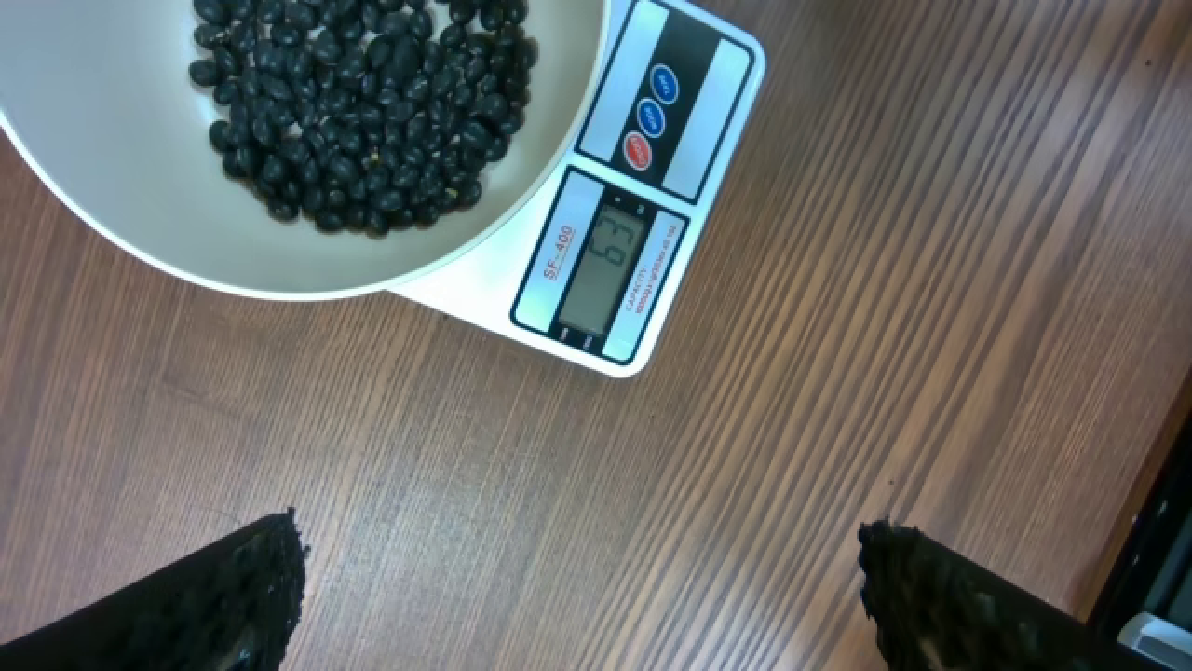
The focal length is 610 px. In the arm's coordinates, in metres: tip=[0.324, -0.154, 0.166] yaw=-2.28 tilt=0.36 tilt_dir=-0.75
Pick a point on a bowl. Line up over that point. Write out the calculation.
Bowl: pixel (108, 114)
Where the gripper would land: (588, 375)
Error right in the image ≈ -0.148 m
Error up in the image ≈ 0.091 m
Image right, in the arm's axes = (cos(yaw), sin(yaw)) = (cos(-2.28), sin(-2.28)) = (-0.651, -0.759)
Image up, in the arm's axes = (-sin(yaw), cos(yaw)) = (0.759, -0.651)
Move = error right × image right + error up × image up = -0.148 × (-0.651, -0.759) + 0.091 × (0.759, -0.651) = (0.165, 0.053) m
New position = tip + move = (0.324, -0.154) + (0.165, 0.053) = (0.489, -0.101) m
Length of the move = √(0.165² + 0.053²) = 0.173 m
Lined up before the move (within 0.02 m)? 0.173 ≥ 0.02, so no
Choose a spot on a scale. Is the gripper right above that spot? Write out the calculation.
Scale: pixel (568, 282)
Where the gripper would land: (588, 375)
Error right in the image ≈ -0.009 m
Error up in the image ≈ 0.043 m
Image right, in the arm's axes = (cos(yaw), sin(yaw)) = (cos(-2.28), sin(-2.28)) = (-0.651, -0.759)
Image up, in the arm's axes = (-sin(yaw), cos(yaw)) = (0.759, -0.651)
Move = error right × image right + error up × image up = -0.009 × (-0.651, -0.759) + 0.043 × (0.759, -0.651) = (0.038, -0.021) m
New position = tip + move = (0.324, -0.154) + (0.038, -0.021) = (0.362, -0.175) m
Length of the move = √(0.038² + (-0.021)²) = 0.043 m
Lined up (within 0.02 m)? 0.043 ≥ 0.02, so no
